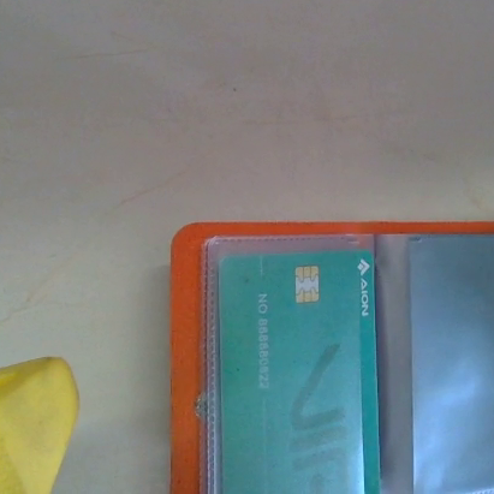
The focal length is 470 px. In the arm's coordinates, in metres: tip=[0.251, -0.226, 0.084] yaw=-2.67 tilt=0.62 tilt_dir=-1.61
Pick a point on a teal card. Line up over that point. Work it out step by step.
Teal card: pixel (297, 337)
Where the gripper would land: (259, 340)
Offset right in the picture ~ 0.011 m
Offset up in the picture ~ 0.000 m
Picture right, in the arm's axes = (cos(yaw), sin(yaw)) = (cos(-2.67), sin(-2.67)) = (-0.891, -0.454)
Picture up, in the arm's axes = (-sin(yaw), cos(yaw)) = (0.454, -0.891)
Move = offset right * picture right + offset up * picture up = 0.011 * (-0.891, -0.454) + 0.000 * (0.454, -0.891) = (-0.010, -0.005) m
Target = tip + move = (0.251, -0.226) + (-0.010, -0.005) = (0.241, -0.231) m
Length of the move = sqrt((-0.010)**2 + (-0.005)**2) = 0.011 m
Lined up before moving (within 0.02 m)? 0.011 < 0.02, so yes
